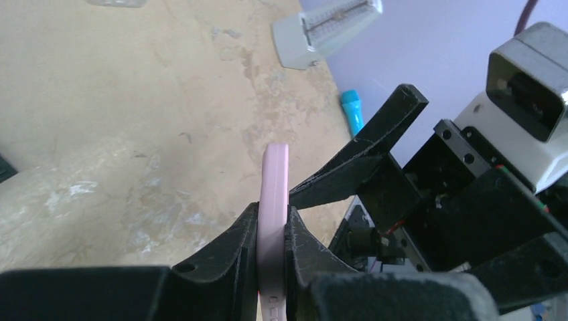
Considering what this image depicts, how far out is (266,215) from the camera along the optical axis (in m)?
0.119

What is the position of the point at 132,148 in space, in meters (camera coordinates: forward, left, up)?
(0.328, 0.179, 0.017)

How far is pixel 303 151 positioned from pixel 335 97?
224mm

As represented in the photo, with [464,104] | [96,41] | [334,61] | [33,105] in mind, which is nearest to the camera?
[33,105]

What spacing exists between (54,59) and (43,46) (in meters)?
0.013

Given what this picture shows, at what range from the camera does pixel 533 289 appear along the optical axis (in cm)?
12.0

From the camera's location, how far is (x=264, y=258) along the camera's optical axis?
0.111m

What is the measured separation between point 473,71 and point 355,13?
12.18 inches

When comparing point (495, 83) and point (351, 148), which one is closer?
point (495, 83)

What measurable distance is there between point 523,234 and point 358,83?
664 millimetres

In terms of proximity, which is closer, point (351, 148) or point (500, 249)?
point (500, 249)

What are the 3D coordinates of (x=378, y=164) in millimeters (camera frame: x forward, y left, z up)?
(213, -66, -1)

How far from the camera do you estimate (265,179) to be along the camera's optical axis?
13.2 centimetres

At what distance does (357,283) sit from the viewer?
32mm

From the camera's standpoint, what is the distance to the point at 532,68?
120 mm

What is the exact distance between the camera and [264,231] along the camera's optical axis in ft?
0.377

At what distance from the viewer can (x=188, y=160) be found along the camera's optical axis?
0.380 meters
